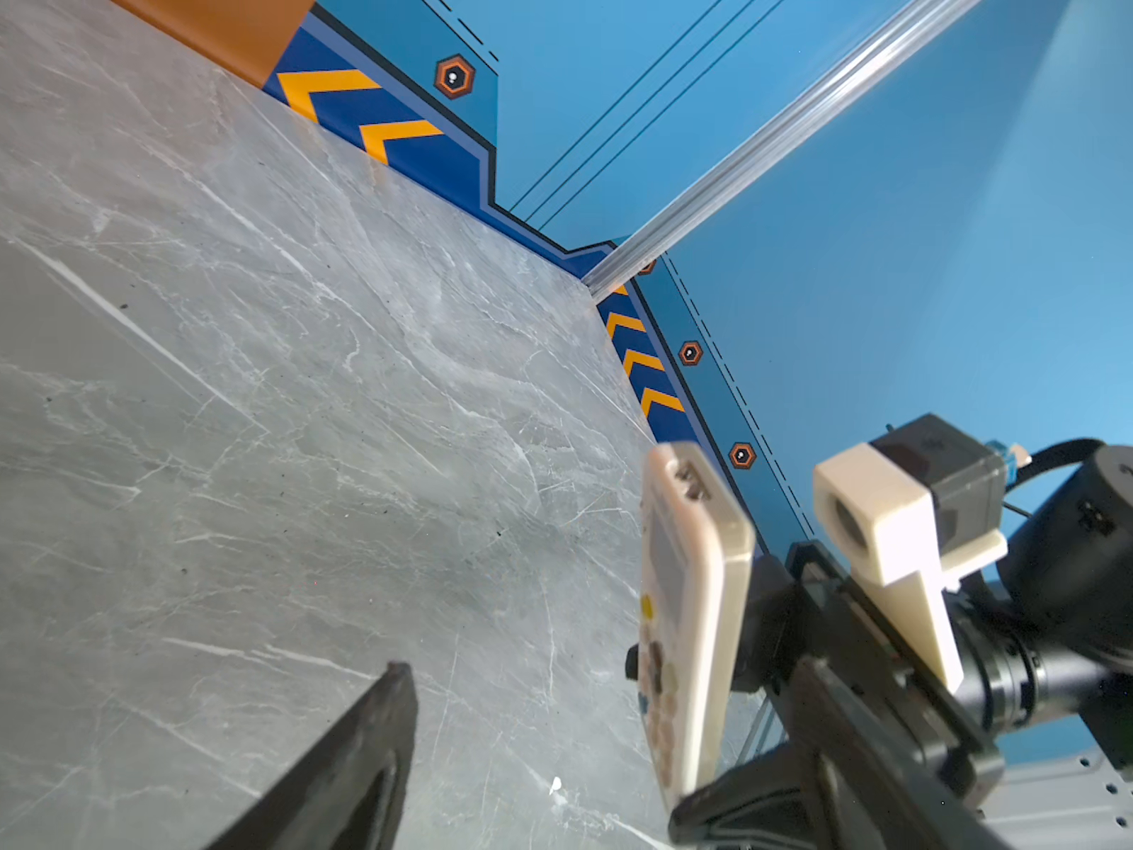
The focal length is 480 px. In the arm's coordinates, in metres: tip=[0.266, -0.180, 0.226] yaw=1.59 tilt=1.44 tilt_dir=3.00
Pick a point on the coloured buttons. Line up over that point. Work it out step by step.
Coloured buttons: pixel (655, 684)
Where the gripper would land: below the image
Gap right in the image ≈ 0.066 m
Gap up in the image ≈ 0.033 m
Image right, in the arm's axes = (cos(yaw), sin(yaw)) = (cos(1.59), sin(1.59)) = (-0.019, 1.000)
Image up, in the arm's axes = (-sin(yaw), cos(yaw)) = (-1.000, -0.019)
Move = gap right × image right + gap up × image up = 0.066 × (-0.019, 1.000) + 0.033 × (-1.000, -0.019) = (-0.034, 0.065) m
Target = tip + move = (0.266, -0.180) + (-0.034, 0.065) = (0.232, -0.115) m
Length of the move = √((-0.034)² + 0.065²) = 0.073 m
Lined up to begin with (within 0.02 m)? 0.073 ≥ 0.02, so no
